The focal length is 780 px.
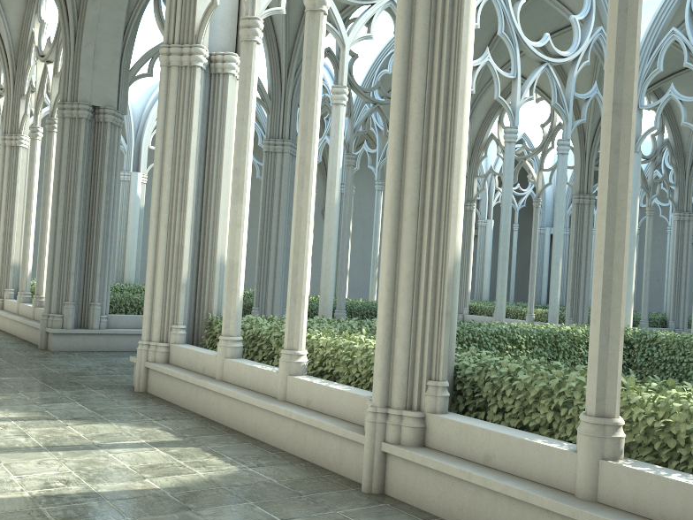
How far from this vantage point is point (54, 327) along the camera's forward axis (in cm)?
1294

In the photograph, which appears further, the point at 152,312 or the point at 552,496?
the point at 152,312

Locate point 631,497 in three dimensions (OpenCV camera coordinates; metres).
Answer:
(1.46, 1.21, 3.94)

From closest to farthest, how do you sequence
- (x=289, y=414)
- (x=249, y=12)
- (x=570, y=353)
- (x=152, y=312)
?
(x=289, y=414), (x=249, y=12), (x=152, y=312), (x=570, y=353)

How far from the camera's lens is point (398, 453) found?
5219mm

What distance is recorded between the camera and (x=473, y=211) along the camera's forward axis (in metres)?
24.2

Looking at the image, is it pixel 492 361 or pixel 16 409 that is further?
pixel 16 409

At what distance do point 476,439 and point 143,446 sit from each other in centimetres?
293

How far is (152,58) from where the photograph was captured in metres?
14.1

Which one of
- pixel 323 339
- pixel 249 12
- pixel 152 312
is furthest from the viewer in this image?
pixel 152 312

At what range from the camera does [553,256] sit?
13.2 meters

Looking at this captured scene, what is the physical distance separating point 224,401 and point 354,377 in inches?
55.3

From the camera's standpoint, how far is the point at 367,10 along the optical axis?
10.9 metres

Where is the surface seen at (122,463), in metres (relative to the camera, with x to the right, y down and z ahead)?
(-1.64, 1.50, 5.82)

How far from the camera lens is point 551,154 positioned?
34.3 meters

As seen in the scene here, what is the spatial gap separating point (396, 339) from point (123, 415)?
3533 millimetres

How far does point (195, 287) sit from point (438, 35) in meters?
5.09

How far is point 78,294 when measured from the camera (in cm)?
1321

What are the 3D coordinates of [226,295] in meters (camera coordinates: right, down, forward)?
(-1.21, 0.36, 8.00)

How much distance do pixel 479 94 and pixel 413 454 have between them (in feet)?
46.2

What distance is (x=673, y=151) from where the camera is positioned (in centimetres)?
2289

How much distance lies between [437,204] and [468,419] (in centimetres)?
146
